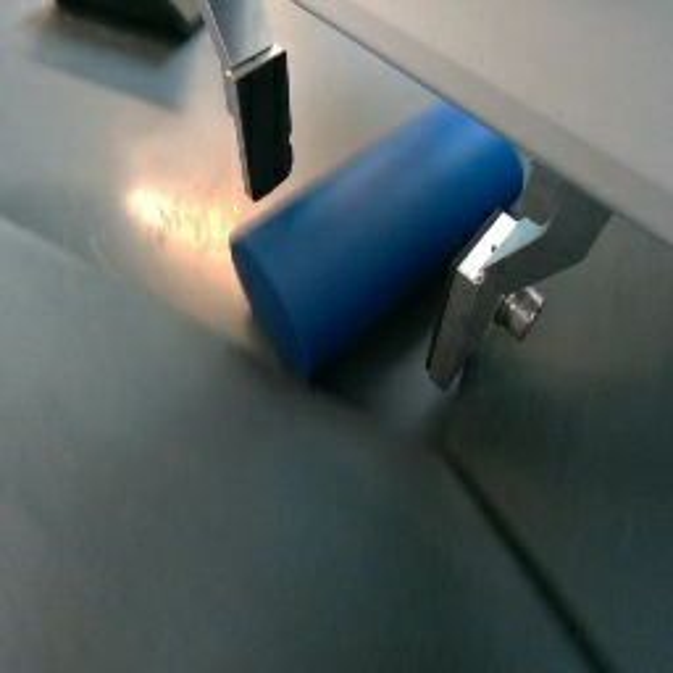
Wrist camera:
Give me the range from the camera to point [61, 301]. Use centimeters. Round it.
12
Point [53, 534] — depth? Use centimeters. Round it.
6
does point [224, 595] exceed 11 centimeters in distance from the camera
no
